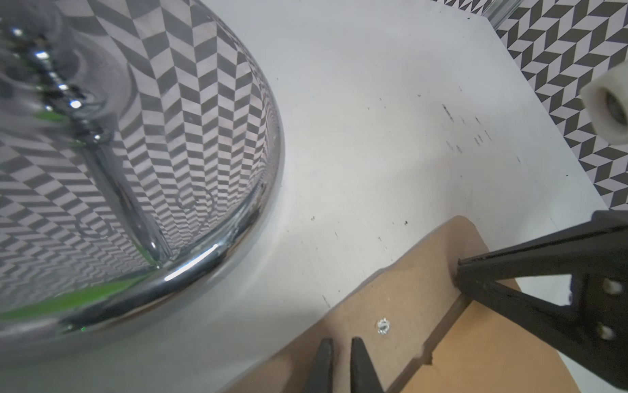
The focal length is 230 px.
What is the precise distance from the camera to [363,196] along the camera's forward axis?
14.6 centimetres

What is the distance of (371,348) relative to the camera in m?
0.11

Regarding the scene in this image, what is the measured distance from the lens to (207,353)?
0.08m

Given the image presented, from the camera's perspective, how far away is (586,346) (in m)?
0.10

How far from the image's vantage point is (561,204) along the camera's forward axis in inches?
11.21

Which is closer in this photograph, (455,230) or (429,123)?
(455,230)

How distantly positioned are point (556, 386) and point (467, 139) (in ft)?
0.68

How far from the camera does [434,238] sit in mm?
157

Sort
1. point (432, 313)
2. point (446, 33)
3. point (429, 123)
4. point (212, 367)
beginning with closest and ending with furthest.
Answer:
point (212, 367), point (432, 313), point (429, 123), point (446, 33)

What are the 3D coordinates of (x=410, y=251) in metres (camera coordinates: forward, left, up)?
(0.144, -0.063, -0.034)

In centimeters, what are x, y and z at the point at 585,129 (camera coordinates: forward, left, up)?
(40.3, -50.4, 11.8)

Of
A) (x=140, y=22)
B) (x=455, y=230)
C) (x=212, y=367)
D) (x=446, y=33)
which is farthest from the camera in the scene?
(x=446, y=33)

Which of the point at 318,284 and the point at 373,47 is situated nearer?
the point at 318,284

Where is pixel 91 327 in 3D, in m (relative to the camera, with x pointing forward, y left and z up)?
(0.069, 0.066, -0.037)

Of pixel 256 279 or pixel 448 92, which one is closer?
pixel 256 279

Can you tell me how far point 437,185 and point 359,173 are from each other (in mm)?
77

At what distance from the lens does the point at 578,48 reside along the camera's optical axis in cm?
40.1

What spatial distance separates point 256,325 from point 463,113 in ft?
0.95

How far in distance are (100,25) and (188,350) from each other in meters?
0.12

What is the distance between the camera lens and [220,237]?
8.4 cm

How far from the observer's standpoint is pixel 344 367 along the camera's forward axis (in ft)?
0.33

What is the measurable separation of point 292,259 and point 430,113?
20.2cm

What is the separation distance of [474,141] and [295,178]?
22.2 centimetres
